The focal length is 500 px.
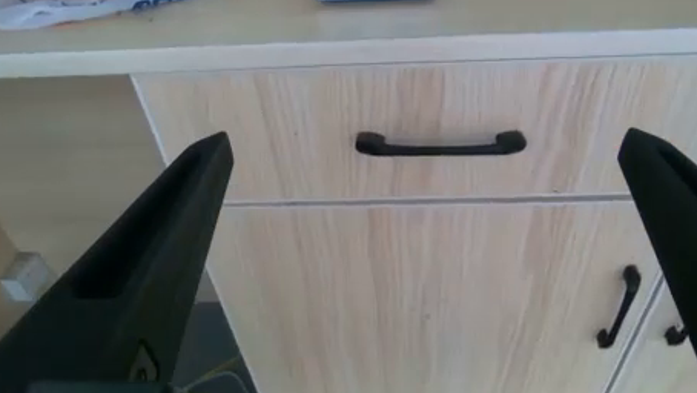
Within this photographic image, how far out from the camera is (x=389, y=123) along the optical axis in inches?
15.54

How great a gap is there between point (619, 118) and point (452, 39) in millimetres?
156

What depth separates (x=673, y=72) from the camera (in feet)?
1.149

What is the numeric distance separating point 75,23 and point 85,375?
416 mm

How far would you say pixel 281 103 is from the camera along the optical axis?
38.6 cm

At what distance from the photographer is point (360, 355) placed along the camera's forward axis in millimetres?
645

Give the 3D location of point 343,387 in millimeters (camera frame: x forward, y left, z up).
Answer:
(707, 6, -261)

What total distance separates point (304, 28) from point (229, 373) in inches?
41.68

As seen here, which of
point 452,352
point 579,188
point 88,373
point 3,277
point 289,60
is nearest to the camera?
point 88,373

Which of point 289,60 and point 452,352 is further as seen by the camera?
point 452,352

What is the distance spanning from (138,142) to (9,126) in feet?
0.832

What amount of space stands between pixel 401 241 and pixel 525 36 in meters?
0.234

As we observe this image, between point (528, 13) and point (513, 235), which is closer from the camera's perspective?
point (528, 13)

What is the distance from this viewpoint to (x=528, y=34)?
1.111 ft

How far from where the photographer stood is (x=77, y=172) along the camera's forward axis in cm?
113.7

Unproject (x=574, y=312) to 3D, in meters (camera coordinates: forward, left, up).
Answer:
(0.569, -0.262, -0.134)

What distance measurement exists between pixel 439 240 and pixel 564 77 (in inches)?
7.95

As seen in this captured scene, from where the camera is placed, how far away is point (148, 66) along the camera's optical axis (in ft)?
1.207

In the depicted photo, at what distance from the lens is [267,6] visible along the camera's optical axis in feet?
1.325

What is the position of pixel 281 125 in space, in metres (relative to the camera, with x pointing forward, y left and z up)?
(0.400, 0.052, 0.056)

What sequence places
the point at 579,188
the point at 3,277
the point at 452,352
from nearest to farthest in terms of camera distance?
the point at 579,188, the point at 452,352, the point at 3,277

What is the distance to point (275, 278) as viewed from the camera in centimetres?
54.5

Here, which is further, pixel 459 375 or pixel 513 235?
pixel 459 375
